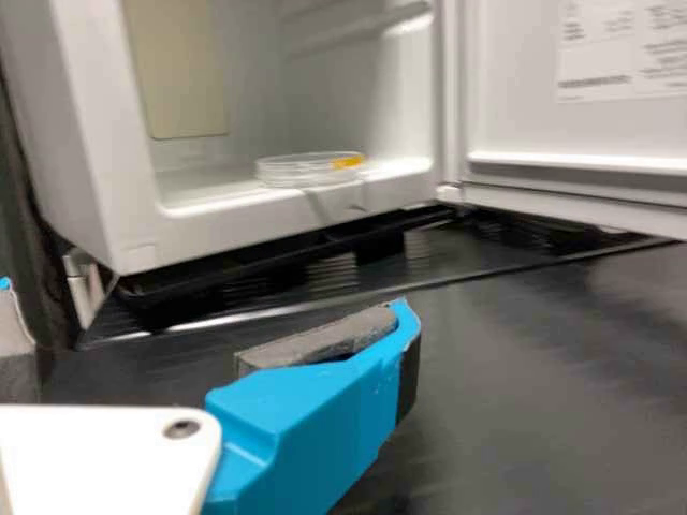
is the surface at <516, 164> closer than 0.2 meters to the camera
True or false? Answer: False
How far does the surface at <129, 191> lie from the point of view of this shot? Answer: About 0.299 meters
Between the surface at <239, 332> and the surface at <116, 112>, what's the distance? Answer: About 0.150 meters
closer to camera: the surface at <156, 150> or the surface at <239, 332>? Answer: The surface at <239, 332>
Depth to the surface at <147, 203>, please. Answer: About 0.308 meters
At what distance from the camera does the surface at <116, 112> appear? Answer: About 0.284 meters
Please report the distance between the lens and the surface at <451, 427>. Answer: About 0.197 meters
